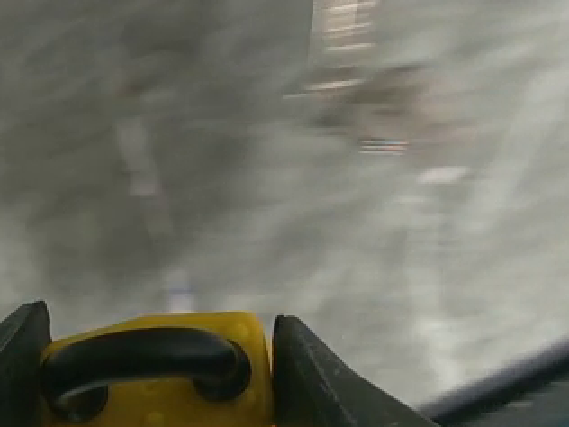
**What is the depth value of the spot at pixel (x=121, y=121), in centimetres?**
15.3 centimetres

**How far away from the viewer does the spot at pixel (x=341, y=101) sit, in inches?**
7.0 inches

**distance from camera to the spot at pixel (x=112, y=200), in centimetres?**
16.5 centimetres

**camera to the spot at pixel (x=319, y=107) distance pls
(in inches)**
7.0 inches

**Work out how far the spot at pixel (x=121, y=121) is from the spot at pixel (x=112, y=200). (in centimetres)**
2.2 centimetres

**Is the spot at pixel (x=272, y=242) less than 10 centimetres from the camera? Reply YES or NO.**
NO

